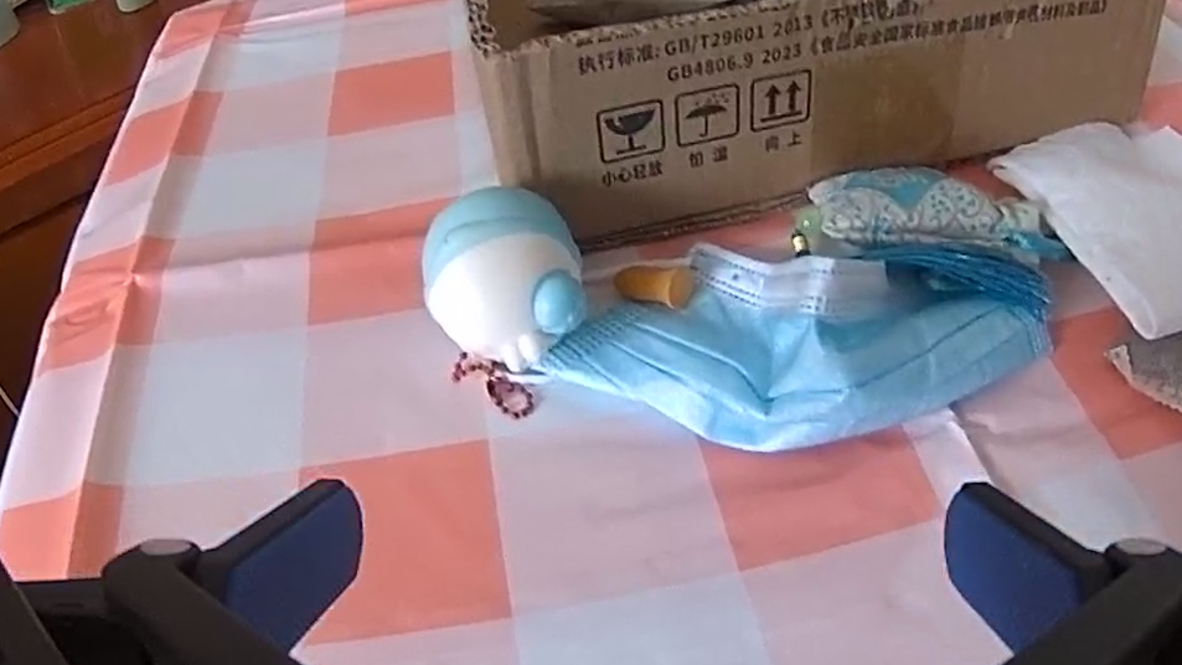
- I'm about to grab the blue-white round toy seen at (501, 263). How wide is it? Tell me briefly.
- The real width of the blue-white round toy seen at (501, 263) is roughly 4.4 centimetres.
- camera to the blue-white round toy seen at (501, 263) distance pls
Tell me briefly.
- The distance from the camera to the blue-white round toy seen at (501, 263) is 24.6 centimetres.
